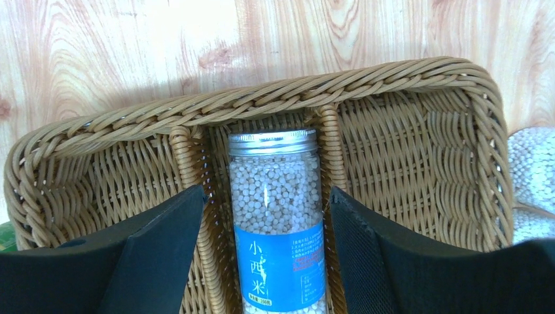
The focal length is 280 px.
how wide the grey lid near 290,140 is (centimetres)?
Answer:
1.2 cm
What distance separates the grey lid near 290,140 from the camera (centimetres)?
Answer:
15.9 cm
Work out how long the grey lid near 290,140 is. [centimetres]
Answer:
5.2 cm
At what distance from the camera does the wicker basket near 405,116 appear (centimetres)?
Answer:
21.7 cm
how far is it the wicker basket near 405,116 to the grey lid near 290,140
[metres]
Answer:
0.112 m
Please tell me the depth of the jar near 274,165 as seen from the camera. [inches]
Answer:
6.4 in
